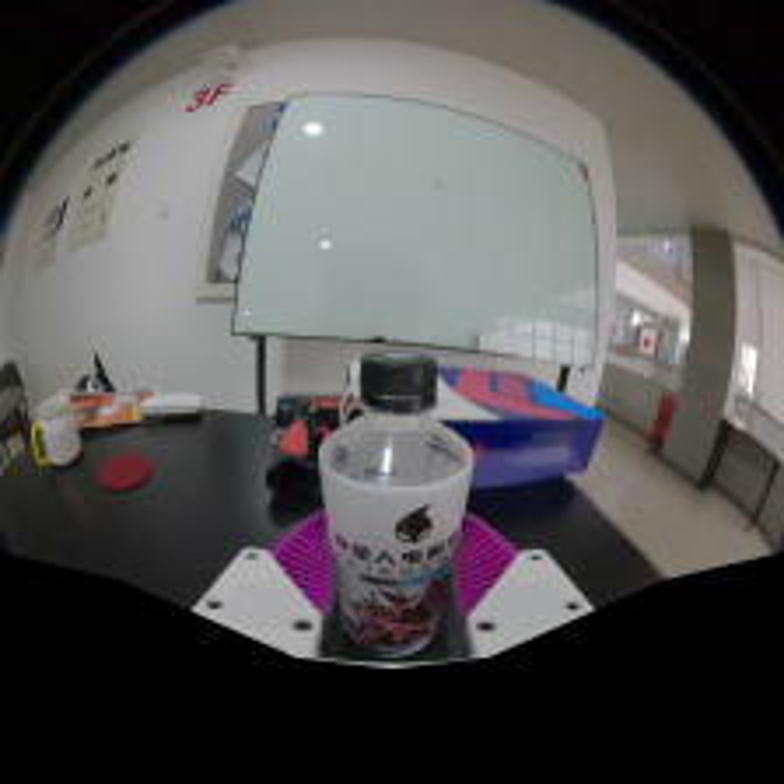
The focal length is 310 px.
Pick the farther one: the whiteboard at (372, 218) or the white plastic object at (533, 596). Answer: the whiteboard
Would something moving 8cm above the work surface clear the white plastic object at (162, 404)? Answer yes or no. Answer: yes
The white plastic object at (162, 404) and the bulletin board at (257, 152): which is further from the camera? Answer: the bulletin board
